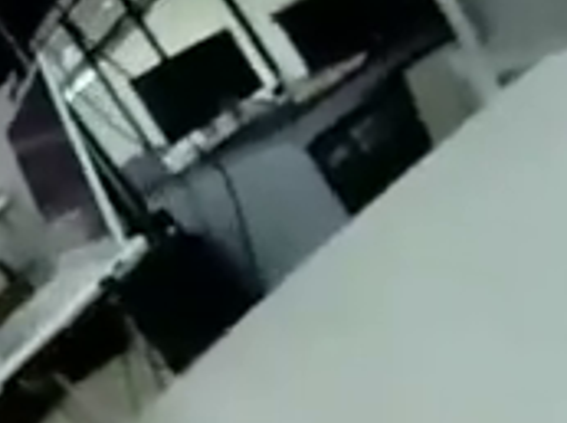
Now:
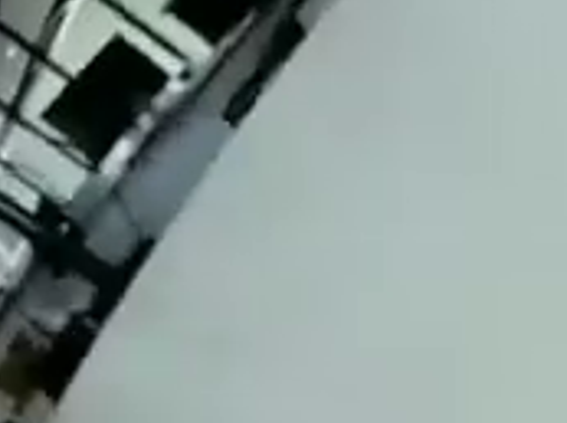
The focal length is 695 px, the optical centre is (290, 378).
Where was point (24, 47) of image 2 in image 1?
[123, 1]
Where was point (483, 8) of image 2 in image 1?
out of view
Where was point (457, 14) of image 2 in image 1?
out of view
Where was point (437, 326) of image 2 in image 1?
out of view
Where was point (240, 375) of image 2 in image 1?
out of view
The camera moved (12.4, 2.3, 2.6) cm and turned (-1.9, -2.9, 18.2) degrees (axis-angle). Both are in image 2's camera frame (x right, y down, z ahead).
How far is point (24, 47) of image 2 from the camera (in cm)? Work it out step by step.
Match in image 1: (123, 1)
Lens distortion: too large to triangulate
Estimated depth ≈ 398.7 cm
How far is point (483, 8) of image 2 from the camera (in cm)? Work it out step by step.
Match in image 1: out of view, so can't triangulate
Estimated depth ≈ 35.8 cm
